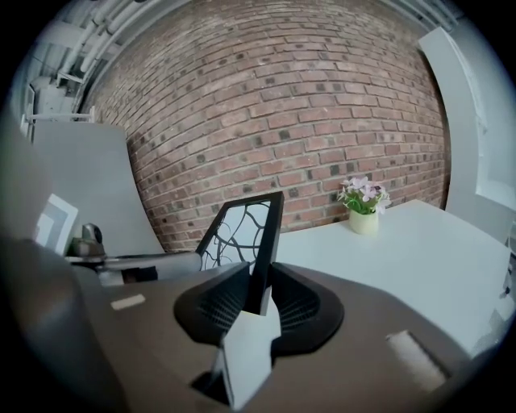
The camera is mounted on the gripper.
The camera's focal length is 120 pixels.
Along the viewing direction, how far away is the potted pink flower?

Around 0.33 m

